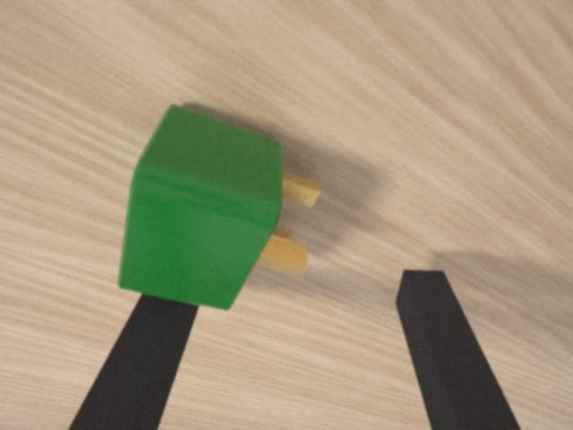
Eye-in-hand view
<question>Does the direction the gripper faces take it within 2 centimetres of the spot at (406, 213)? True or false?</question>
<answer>False</answer>
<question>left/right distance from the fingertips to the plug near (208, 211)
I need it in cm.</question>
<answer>left 1.9</answer>
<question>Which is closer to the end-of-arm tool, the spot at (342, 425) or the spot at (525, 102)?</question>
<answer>spot at (525, 102)</answer>
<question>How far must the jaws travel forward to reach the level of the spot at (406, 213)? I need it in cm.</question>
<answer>1.0</answer>
